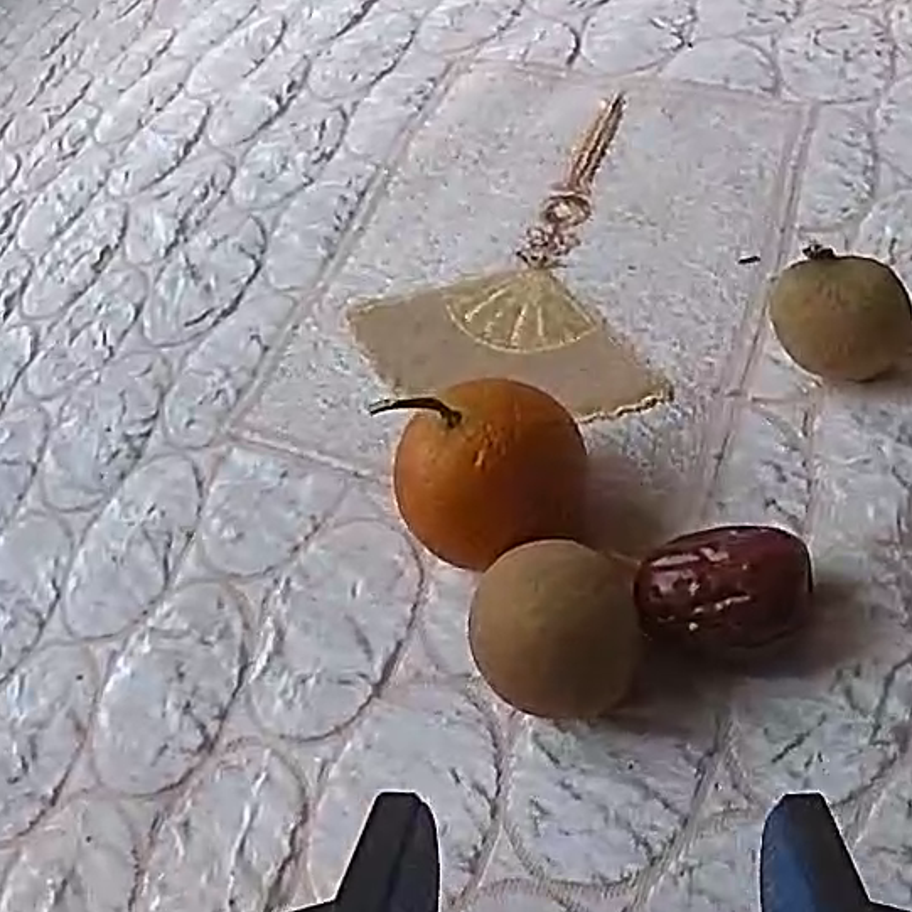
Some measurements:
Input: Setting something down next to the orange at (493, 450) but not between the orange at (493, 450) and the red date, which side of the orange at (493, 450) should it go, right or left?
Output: left
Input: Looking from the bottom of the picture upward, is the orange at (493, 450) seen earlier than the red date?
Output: no
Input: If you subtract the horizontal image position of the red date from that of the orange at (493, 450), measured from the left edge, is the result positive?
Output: no
